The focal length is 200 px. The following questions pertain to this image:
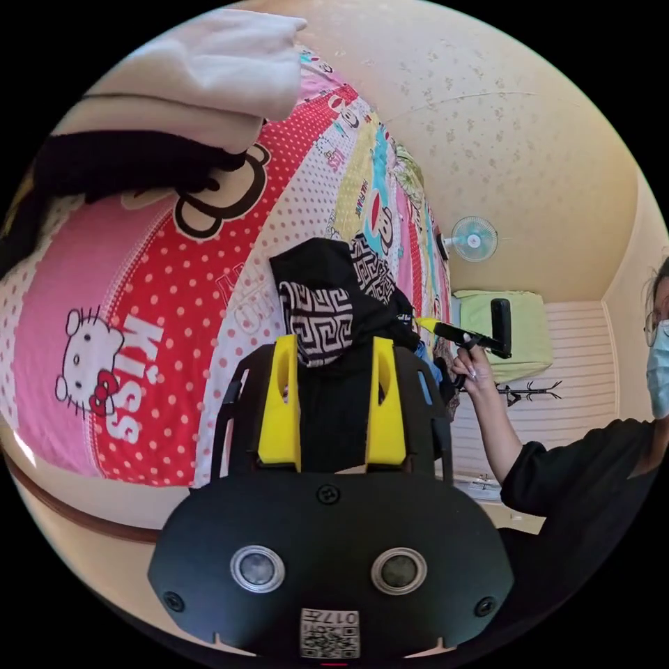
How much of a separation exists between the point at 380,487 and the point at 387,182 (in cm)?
79.3

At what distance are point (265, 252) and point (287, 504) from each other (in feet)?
0.709

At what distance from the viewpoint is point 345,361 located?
0.859 ft

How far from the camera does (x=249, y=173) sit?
0.170m

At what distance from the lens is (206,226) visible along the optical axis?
0.469 ft

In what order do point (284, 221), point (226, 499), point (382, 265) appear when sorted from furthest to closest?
point (382, 265)
point (284, 221)
point (226, 499)

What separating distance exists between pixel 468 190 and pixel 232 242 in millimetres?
1427

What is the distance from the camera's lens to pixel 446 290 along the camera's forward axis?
107.7 cm

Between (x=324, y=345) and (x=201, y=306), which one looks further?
(x=324, y=345)

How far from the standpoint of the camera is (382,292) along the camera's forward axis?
376mm

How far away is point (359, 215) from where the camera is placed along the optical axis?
36.1cm

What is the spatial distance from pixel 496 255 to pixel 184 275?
77.05 inches

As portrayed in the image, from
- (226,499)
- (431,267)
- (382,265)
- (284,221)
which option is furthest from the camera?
(431,267)

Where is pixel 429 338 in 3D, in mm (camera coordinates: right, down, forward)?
(342, -13, 688)

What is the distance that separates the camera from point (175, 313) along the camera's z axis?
122 mm

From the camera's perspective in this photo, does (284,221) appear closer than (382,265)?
Yes

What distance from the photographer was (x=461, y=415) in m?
1.879

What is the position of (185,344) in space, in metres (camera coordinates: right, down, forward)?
(-0.119, 0.002, 0.127)

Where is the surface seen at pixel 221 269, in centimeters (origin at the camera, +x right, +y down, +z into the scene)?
(-10.6, -6.7, 15.6)

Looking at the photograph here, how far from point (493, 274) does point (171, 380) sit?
7.149 feet

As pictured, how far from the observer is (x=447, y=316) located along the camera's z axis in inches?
39.83

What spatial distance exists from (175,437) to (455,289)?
2.284m
